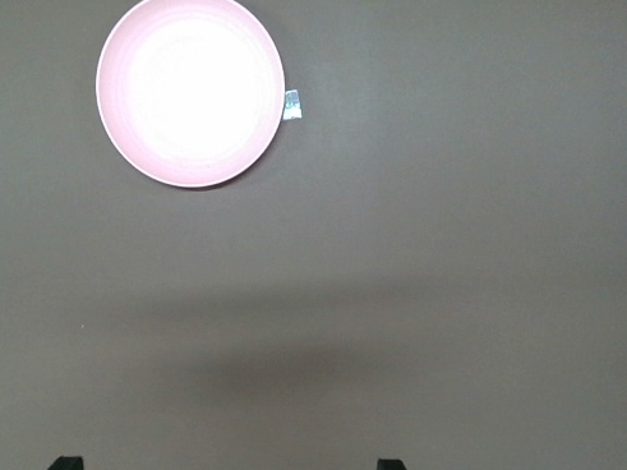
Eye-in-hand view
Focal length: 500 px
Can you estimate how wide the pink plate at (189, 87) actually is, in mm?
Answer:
198 mm
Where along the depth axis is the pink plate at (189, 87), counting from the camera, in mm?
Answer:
529 mm
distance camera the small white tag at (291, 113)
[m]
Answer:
0.535 m
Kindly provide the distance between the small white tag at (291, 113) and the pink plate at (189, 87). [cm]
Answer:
11.3 cm
